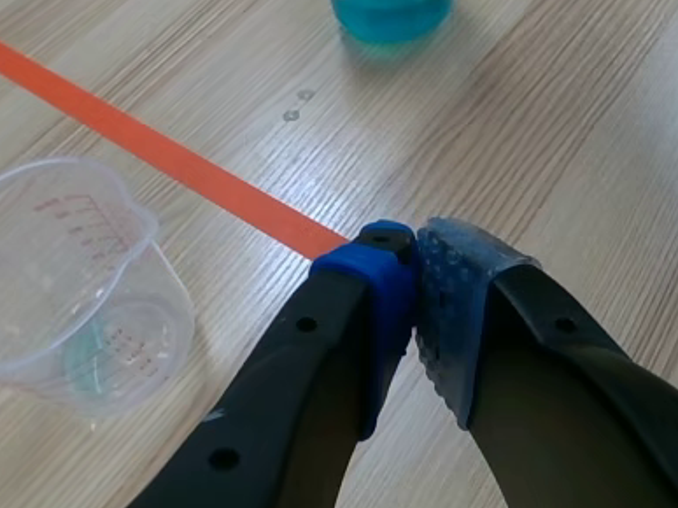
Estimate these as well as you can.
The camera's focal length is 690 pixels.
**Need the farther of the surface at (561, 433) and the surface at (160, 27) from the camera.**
the surface at (160, 27)

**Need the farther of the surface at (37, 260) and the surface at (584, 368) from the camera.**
the surface at (37, 260)

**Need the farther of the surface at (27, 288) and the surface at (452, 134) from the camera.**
the surface at (452, 134)

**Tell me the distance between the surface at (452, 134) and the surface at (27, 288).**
roughly 22.9 centimeters

